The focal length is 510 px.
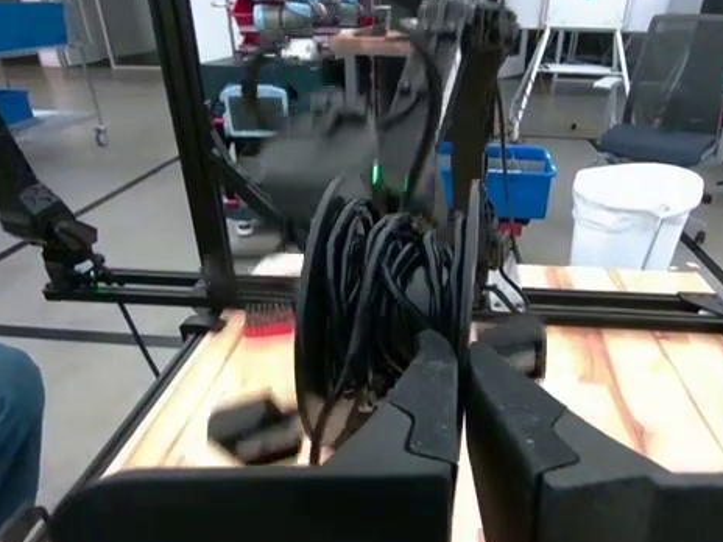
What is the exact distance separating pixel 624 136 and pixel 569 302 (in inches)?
83.85

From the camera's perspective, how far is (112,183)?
11.479ft

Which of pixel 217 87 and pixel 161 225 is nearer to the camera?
pixel 217 87

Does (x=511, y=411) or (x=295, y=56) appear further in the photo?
(x=295, y=56)

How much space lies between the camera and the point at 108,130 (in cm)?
471.6

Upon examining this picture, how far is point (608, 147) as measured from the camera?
244.2 cm

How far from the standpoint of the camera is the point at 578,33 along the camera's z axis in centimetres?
432.9

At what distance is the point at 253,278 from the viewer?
0.801 metres

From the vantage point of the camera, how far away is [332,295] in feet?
0.421

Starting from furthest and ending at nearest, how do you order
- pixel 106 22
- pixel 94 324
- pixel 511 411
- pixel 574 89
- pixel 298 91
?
pixel 106 22 > pixel 574 89 > pixel 298 91 > pixel 94 324 > pixel 511 411

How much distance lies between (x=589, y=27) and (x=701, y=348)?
4.315m

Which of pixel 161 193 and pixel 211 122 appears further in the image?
pixel 161 193

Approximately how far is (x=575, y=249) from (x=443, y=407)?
1.906 m

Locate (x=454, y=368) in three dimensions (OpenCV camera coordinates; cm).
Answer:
(1.6, 1.7, 8.7)

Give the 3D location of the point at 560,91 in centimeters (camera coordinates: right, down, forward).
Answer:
(205.3, -186.1, 501.8)

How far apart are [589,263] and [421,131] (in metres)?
1.607

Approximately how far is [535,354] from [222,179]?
0.515 meters

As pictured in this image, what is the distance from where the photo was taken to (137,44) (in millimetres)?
5903

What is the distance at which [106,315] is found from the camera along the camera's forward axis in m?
2.168

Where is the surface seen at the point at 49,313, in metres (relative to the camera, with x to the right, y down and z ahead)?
(-1.276, 0.177, 2.193)

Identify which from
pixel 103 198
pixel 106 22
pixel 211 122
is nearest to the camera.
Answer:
pixel 211 122

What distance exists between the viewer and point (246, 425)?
27.6cm

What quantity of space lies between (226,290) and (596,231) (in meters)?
1.389
